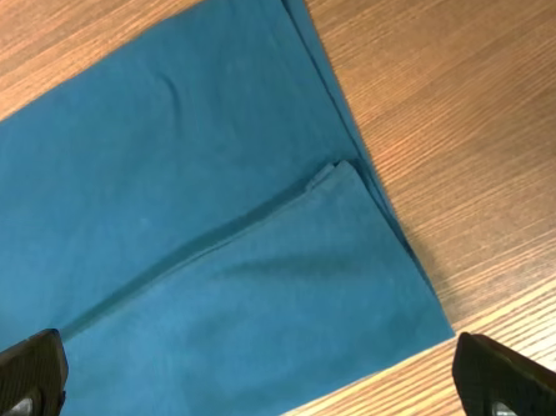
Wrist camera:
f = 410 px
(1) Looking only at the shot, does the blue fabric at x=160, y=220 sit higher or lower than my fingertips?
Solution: higher
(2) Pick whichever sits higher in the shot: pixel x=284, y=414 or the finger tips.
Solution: the finger tips
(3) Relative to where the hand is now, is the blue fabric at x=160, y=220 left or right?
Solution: left
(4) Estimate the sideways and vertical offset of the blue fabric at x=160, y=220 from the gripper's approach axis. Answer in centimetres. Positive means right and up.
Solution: (-9.4, -8.8)
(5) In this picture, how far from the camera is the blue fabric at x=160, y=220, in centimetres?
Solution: 34.8
